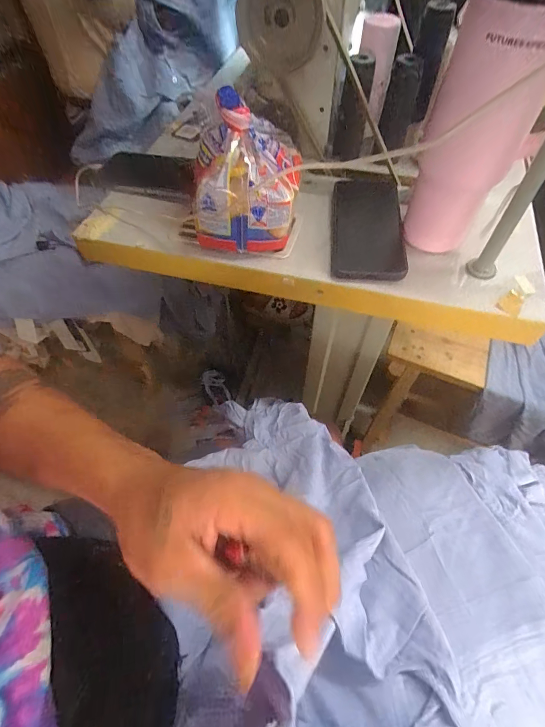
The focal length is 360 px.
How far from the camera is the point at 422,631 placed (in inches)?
12.47

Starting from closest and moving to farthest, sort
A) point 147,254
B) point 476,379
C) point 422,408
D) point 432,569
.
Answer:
point 432,569, point 147,254, point 476,379, point 422,408

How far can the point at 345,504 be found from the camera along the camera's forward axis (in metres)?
0.414

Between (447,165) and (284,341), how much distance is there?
0.860 metres

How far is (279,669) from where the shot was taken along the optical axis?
9.36 inches

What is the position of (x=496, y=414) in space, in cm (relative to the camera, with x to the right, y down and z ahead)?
(40.8, 9.3, 66.4)

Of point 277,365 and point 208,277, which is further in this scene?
point 277,365

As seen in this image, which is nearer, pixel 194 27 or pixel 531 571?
pixel 531 571

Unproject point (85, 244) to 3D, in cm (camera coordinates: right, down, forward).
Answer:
(-22.1, -14.0, 43.0)

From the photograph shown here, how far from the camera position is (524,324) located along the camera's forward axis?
1.191 feet

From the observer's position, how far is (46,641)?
0.928ft

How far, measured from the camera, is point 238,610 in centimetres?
17.9

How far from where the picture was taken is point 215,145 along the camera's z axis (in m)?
0.364

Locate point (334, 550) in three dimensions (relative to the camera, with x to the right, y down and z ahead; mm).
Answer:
(33, 99, 193)

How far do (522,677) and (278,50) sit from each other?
64.1 centimetres

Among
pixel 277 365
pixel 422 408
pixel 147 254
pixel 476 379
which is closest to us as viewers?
pixel 147 254

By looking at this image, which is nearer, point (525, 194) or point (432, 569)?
point (525, 194)

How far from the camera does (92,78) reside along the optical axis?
28.41 inches

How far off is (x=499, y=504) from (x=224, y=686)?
13.59 inches

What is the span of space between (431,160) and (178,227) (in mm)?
276

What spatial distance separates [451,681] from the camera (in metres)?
0.287

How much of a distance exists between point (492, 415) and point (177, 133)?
711mm

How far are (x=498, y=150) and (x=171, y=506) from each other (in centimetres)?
38.8
